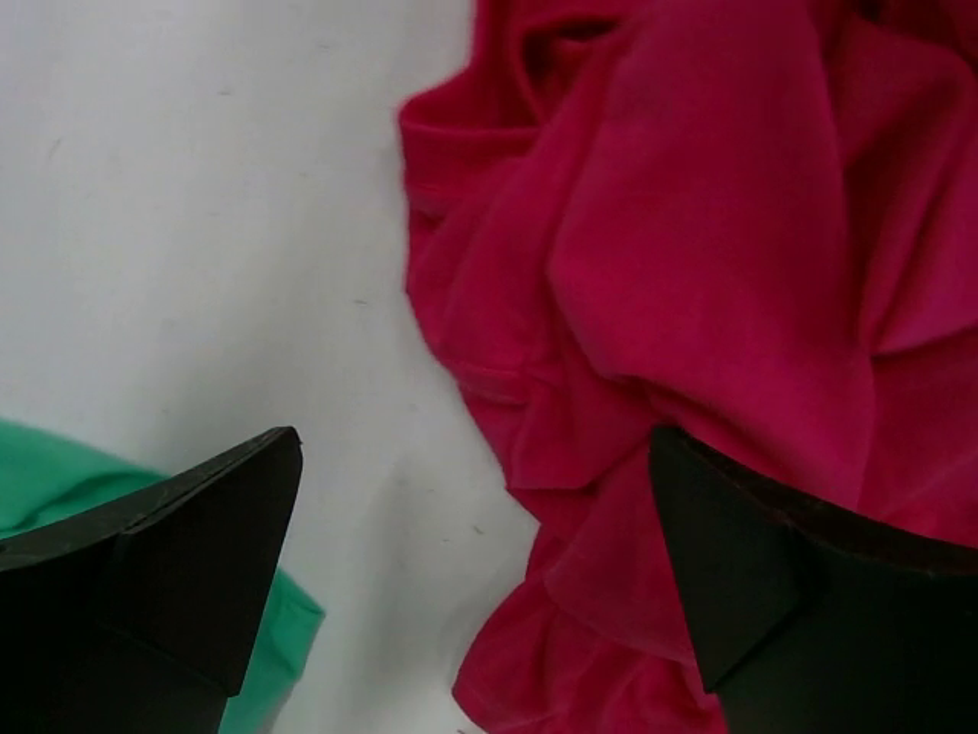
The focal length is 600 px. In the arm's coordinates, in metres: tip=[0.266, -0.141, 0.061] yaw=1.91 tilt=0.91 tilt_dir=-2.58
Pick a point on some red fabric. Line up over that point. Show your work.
Red fabric: pixel (694, 213)
Spot straight below the gripper: (504, 427)
Offset right in the picture ≈ 0.052 m
Offset up in the picture ≈ 0.053 m
Picture right, in the arm's axes = (cos(yaw), sin(yaw)) = (cos(1.91), sin(1.91)) = (-0.333, 0.943)
Picture up, in the arm's axes = (-sin(yaw), cos(yaw)) = (-0.943, -0.333)
Move = offset right · picture right + offset up · picture up = 0.052 · (-0.333, 0.943) + 0.053 · (-0.943, -0.333) = (-0.067, 0.031) m
Goal = tip + move = (0.266, -0.141) + (-0.067, 0.031) = (0.199, -0.110) m
Distance to move = √((-0.067)² + 0.031²) = 0.074 m
Lined up before the move (within 0.02 m)? 0.074 ≥ 0.02, so no
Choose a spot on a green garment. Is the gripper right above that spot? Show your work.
Green garment: pixel (55, 477)
Spot straight below the gripper: (504, 427)
Offset right in the picture ≈ -0.181 m
Offset up in the picture ≈ -0.024 m
Picture right, in the arm's axes = (cos(yaw), sin(yaw)) = (cos(1.91), sin(1.91)) = (-0.333, 0.943)
Picture up, in the arm's axes = (-sin(yaw), cos(yaw)) = (-0.943, -0.333)
Move = offset right · picture right + offset up · picture up = -0.181 · (-0.333, 0.943) + (-0.024) · (-0.943, -0.333) = (0.083, -0.163) m
Goal = tip + move = (0.266, -0.141) + (0.083, -0.163) = (0.349, -0.304) m
Distance to move = √(0.083² + (-0.163)²) = 0.183 m
Lined up (within 0.02 m)? 0.183 ≥ 0.02, so no
